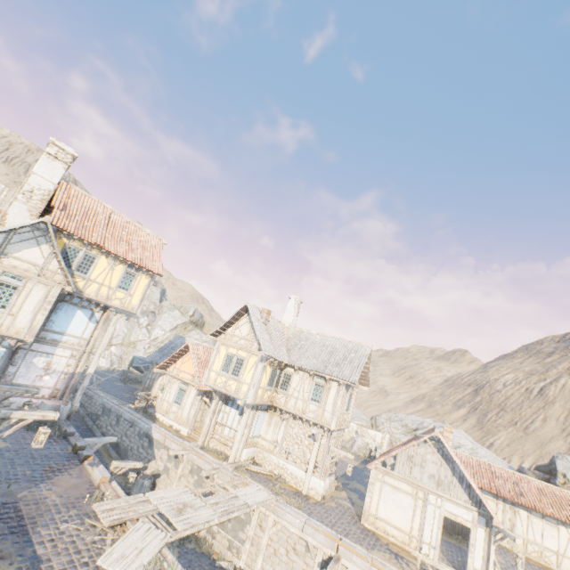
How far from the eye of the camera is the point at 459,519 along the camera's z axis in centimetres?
1420

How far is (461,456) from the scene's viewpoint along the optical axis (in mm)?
23953

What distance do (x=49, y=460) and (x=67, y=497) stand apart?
113 inches

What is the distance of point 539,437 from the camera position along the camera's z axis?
4734 cm

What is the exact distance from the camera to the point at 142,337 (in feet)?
157

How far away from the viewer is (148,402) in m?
23.5

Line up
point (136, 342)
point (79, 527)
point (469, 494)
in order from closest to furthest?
1. point (79, 527)
2. point (469, 494)
3. point (136, 342)

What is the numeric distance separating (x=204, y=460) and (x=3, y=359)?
11.8m

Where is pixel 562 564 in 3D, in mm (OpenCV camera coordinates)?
(17568, 17680, 18047)

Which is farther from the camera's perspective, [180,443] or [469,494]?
[180,443]

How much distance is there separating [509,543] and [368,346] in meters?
16.0

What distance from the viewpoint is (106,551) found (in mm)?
8336

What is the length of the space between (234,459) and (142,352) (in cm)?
3503

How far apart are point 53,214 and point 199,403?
1545 centimetres

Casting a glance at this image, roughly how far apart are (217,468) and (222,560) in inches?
156

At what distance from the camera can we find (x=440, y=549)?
52.0 ft

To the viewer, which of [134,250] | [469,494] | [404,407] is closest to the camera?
[469,494]

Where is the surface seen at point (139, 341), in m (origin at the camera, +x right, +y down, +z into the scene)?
(-24.33, 9.45, 47.62)

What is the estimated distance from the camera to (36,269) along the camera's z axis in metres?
14.7

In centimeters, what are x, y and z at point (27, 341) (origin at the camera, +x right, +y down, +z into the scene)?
(-1313, 288, 1451)

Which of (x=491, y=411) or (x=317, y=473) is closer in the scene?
(x=317, y=473)

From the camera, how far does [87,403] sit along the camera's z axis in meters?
23.6
